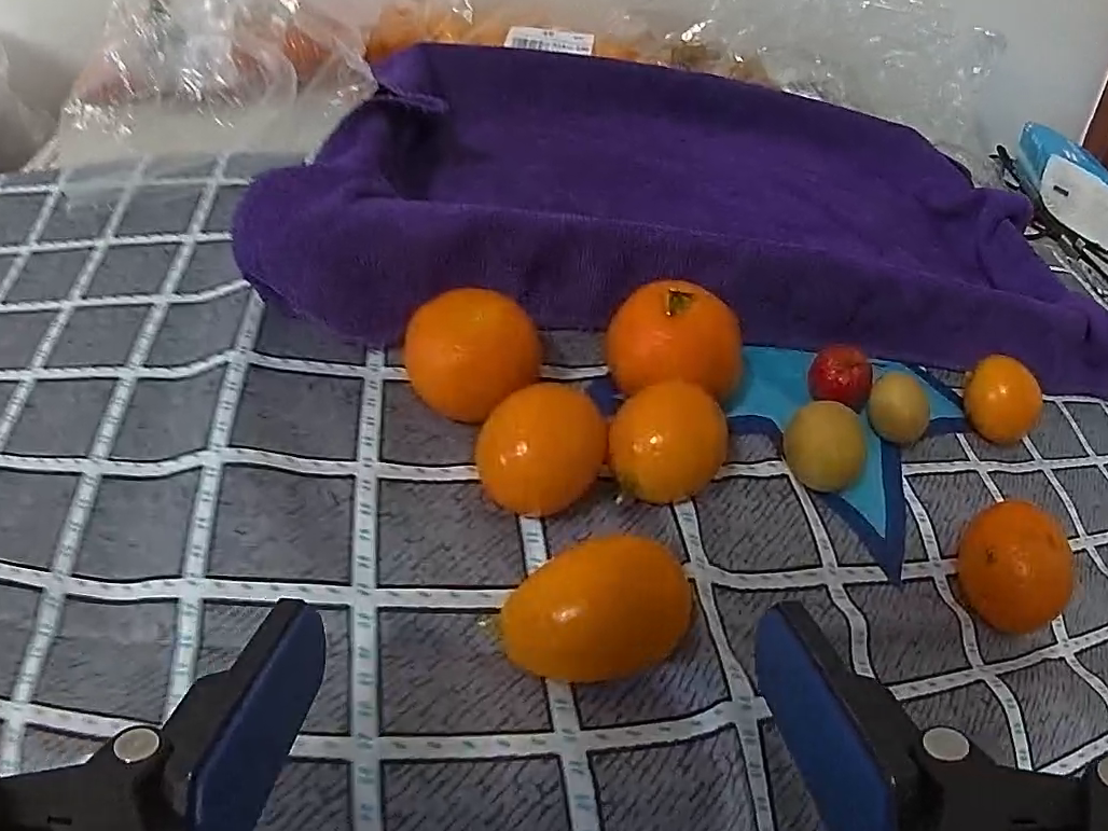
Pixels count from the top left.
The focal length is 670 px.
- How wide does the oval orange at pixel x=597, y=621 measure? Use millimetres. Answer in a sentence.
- Width-wise, the oval orange at pixel x=597, y=621 comes in at 30 mm.
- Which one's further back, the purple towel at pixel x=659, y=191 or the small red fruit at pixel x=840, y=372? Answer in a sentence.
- Ranking the purple towel at pixel x=659, y=191 and the small red fruit at pixel x=840, y=372 by depth, the farther comes out as the purple towel.
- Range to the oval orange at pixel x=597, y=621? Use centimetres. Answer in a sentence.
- From where the picture was taken, the oval orange at pixel x=597, y=621 is about 13 cm away.
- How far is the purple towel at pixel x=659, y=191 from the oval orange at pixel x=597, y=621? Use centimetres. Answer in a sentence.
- distance from the purple towel at pixel x=659, y=191 to the oval orange at pixel x=597, y=621 is roughly 23 cm
